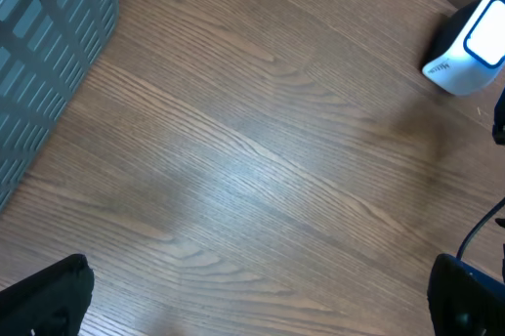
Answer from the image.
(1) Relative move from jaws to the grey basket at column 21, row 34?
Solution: 5.4 inches left, 2.3 inches up and 5.3 inches forward in the hand's frame.
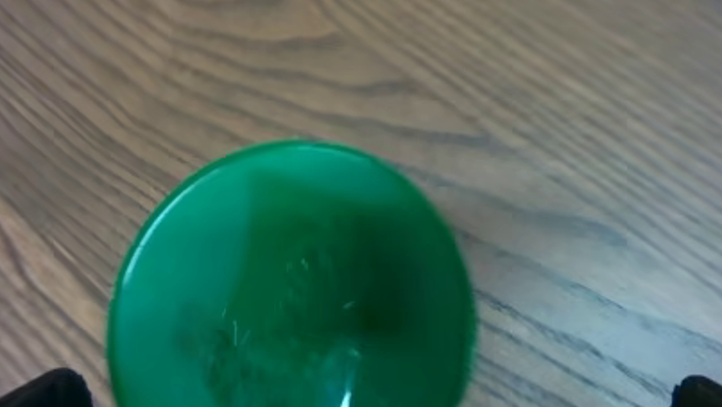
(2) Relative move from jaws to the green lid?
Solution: 0.7 inches left, 0.4 inches up and 0.4 inches forward in the hand's frame.
